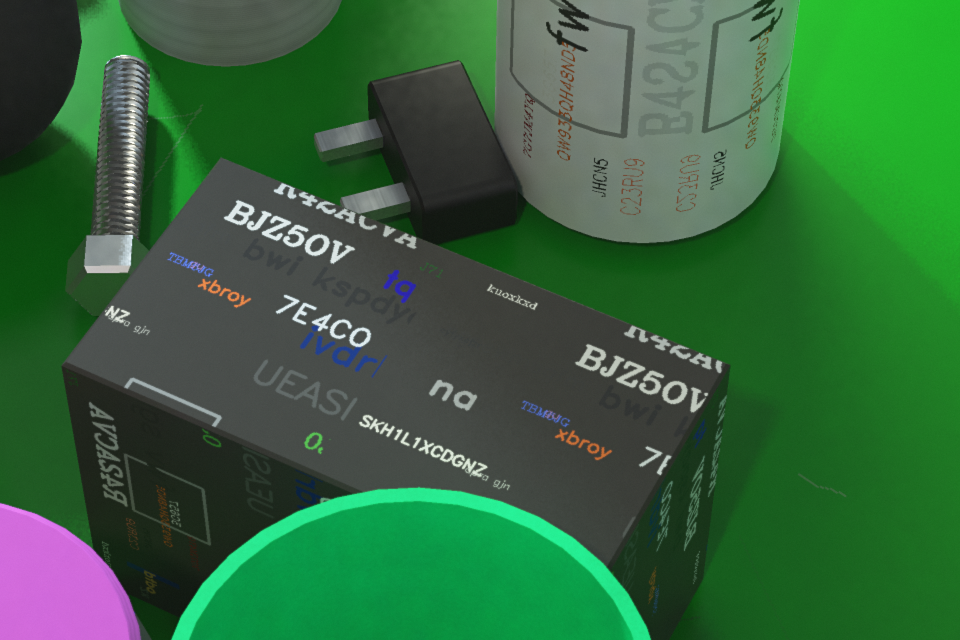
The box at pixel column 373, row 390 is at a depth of 572 mm.
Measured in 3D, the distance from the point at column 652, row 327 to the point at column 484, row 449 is 130 mm.
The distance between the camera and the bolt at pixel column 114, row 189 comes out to 690 mm.
